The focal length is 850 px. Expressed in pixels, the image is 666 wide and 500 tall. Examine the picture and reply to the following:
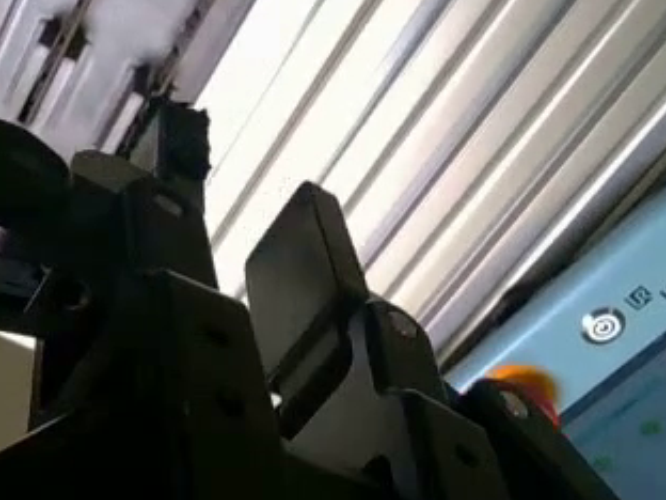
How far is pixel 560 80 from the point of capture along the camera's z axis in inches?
13.16

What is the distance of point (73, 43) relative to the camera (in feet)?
0.947

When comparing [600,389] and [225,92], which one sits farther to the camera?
[600,389]

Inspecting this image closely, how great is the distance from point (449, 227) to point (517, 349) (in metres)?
0.057

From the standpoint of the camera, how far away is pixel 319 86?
32.2cm

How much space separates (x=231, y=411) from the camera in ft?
0.266

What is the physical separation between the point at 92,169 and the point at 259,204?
0.231 meters

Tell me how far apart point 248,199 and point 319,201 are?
0.199m

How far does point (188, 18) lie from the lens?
0.294 metres

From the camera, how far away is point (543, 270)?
14.92 inches

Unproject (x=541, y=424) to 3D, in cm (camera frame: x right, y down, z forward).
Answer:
(2.7, 2.3, 11.7)

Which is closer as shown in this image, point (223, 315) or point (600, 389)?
point (223, 315)

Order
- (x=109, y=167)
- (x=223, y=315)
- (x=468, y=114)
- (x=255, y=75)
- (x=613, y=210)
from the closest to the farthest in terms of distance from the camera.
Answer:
1. (x=223, y=315)
2. (x=109, y=167)
3. (x=255, y=75)
4. (x=468, y=114)
5. (x=613, y=210)

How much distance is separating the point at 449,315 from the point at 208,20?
170 mm

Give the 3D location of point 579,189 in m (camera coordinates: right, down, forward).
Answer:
(0.099, -0.025, 0.361)

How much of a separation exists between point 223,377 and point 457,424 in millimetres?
30

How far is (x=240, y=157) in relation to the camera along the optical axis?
333 millimetres

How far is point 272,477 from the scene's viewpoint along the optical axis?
75mm

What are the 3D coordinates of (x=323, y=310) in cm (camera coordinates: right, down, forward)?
(-0.2, 0.9, 12.5)

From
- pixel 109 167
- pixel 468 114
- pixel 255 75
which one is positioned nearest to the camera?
pixel 109 167

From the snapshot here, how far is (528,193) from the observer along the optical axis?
36.0 cm

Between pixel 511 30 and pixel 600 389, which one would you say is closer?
pixel 511 30

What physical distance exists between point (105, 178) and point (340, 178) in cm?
23.3
